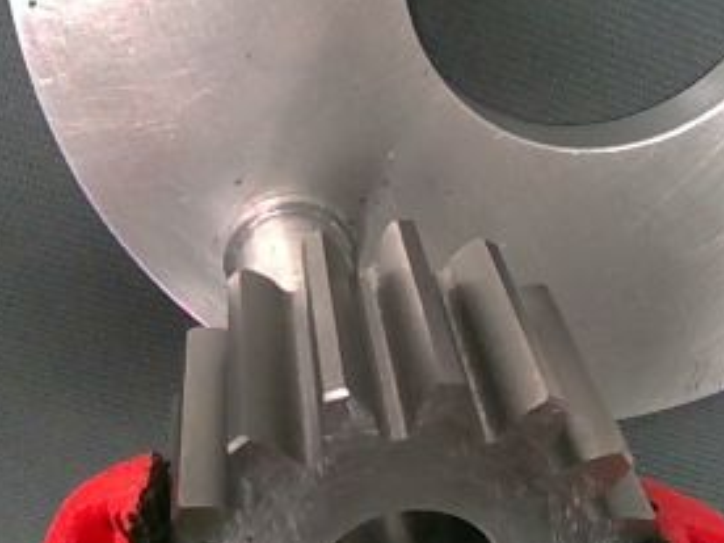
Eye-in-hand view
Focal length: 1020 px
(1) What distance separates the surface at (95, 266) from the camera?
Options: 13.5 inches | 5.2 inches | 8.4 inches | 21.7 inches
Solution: 5.2 inches
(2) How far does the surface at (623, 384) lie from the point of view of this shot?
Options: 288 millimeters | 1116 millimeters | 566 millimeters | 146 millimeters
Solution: 146 millimeters
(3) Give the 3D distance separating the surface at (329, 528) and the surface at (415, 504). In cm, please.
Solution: 0.7 centimeters.
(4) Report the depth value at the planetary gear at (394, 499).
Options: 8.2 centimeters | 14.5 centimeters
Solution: 8.2 centimeters
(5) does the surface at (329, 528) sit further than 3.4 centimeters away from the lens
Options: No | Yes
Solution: Yes
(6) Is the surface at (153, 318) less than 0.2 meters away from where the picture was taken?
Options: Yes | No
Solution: Yes
